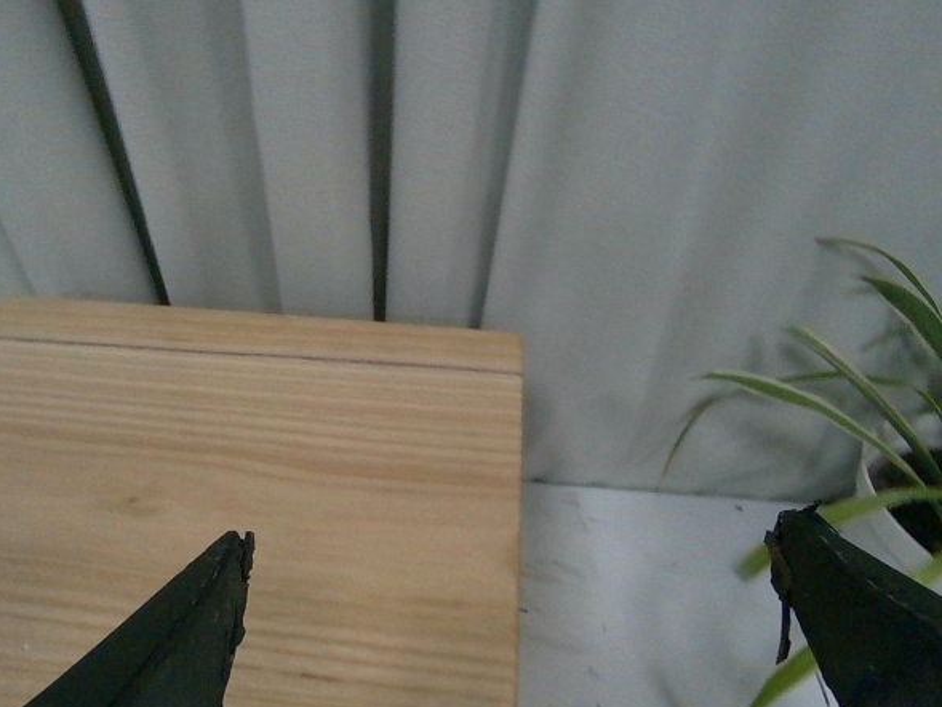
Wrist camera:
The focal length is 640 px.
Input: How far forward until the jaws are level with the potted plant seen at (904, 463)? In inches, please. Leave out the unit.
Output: 9.8
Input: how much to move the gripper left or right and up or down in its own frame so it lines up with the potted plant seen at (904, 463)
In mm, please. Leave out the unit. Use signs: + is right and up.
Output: (291, -169)
